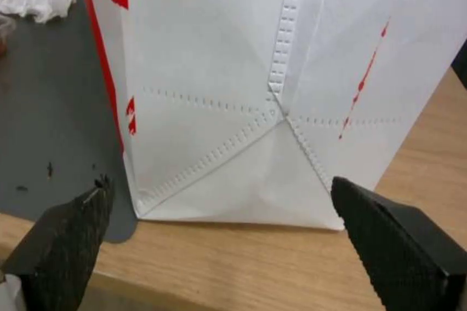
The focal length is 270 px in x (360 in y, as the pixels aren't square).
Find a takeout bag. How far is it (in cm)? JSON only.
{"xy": [249, 99], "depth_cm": 17.0}
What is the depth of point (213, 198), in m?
0.215
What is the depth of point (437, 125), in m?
0.353
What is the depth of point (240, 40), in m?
0.153
